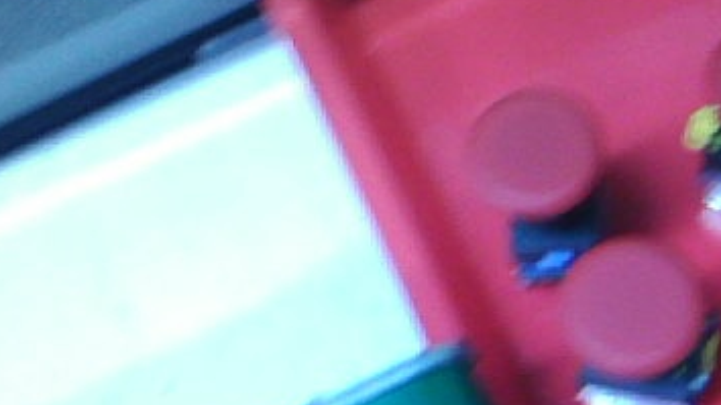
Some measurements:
<question>Determine whether the red button at pixel (634, 304) is narrower than 0.6 in.</question>
<answer>No.</answer>
<question>Say the depth of the red button at pixel (634, 304). Report lengths in inches. Round it.</question>
<answer>10 in.</answer>
